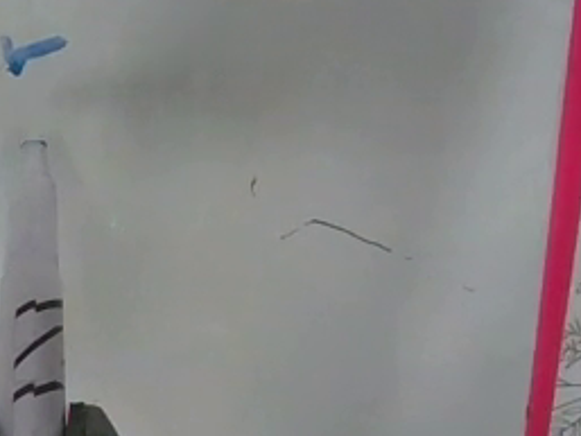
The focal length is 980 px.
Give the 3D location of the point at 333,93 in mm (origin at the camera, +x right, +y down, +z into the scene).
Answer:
(7, -22, 189)

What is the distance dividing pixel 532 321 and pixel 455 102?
0.215ft

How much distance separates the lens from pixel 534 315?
235 mm

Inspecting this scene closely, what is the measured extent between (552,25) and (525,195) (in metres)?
0.038

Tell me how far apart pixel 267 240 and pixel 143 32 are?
0.056 m

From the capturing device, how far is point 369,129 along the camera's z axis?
19.5cm

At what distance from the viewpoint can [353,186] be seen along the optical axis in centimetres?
20.4

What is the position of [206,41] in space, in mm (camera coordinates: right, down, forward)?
(-15, -31, 177)

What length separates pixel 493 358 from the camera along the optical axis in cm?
24.3

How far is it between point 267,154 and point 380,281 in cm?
4.4

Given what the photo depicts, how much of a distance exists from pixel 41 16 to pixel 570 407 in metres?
0.284

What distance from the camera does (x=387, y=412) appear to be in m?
0.255

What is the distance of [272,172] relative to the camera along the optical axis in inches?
7.83

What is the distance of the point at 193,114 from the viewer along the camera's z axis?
18.7 cm

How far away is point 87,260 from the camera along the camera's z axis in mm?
207

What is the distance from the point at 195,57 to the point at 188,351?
0.079m

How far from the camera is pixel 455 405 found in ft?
0.836

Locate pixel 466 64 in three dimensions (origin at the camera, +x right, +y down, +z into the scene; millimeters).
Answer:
(29, -26, 188)
